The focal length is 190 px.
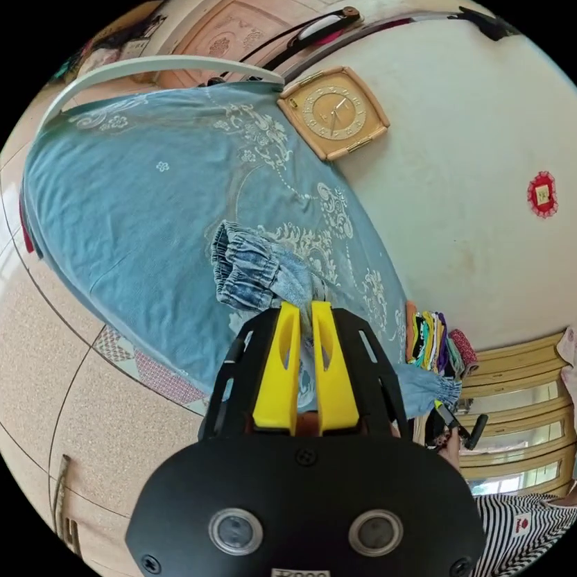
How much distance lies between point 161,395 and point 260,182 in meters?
0.788

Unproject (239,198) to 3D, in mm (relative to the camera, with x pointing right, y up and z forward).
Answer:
(-102, 185, 376)

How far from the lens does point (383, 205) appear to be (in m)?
0.920

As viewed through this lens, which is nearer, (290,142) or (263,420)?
(263,420)

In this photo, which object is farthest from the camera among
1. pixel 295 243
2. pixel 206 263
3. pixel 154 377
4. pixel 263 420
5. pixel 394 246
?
pixel 394 246

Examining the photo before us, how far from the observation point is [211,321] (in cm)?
27.0

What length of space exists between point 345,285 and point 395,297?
1.995 ft

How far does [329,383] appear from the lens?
0.230 ft

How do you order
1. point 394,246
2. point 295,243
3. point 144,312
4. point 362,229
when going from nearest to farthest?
point 144,312
point 295,243
point 362,229
point 394,246

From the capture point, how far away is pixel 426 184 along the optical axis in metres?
0.737

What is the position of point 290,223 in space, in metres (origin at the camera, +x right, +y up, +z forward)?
(0.004, 0.163, 0.480)

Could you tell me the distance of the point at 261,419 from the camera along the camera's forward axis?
5.9cm

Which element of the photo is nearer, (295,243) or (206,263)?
(206,263)

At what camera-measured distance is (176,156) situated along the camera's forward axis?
287mm

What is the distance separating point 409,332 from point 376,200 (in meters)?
0.799

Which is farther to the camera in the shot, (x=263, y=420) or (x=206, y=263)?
(x=206, y=263)

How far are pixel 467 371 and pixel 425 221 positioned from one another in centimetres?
115.2

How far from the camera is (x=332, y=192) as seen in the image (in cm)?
72.6

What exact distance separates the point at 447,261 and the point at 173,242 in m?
1.333

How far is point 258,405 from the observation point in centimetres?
6.4

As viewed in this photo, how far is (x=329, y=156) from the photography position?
0.723m

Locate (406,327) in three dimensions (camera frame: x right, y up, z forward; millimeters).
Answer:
(738, -232, 1059)

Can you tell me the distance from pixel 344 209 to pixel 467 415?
6.366 ft
